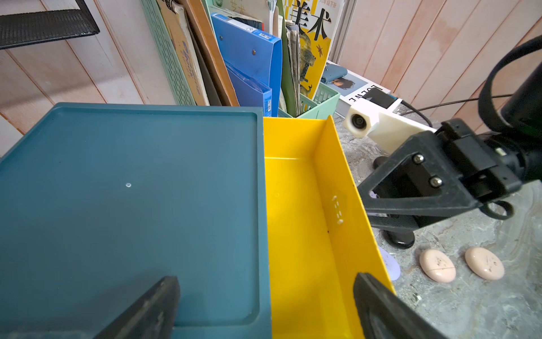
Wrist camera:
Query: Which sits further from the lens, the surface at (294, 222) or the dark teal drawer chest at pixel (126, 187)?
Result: the surface at (294, 222)
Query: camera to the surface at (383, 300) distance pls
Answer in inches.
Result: roughly 3.0 inches
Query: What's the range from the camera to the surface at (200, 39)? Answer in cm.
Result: roughly 23.5 centimeters
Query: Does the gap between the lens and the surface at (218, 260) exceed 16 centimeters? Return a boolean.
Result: false
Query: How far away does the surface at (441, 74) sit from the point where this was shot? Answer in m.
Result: roughly 0.567 meters
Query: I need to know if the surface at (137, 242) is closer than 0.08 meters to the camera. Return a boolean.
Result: false
